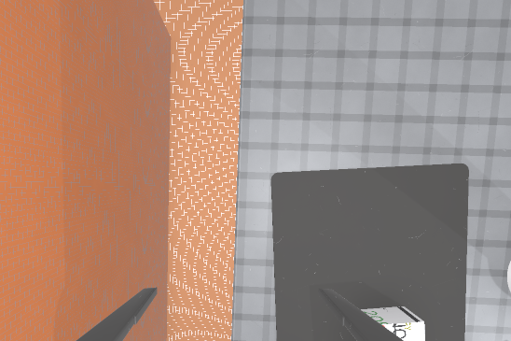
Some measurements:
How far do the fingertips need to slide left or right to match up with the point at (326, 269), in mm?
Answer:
Something like 104 mm right.
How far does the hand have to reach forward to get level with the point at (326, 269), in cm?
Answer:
The point at (326, 269): 12.3 cm.
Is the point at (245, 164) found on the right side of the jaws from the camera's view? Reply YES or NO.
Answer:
YES
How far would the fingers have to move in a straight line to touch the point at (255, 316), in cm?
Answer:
Roughly 15.6 cm.
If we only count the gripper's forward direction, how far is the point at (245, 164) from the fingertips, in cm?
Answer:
12.7 cm from the fingertips.
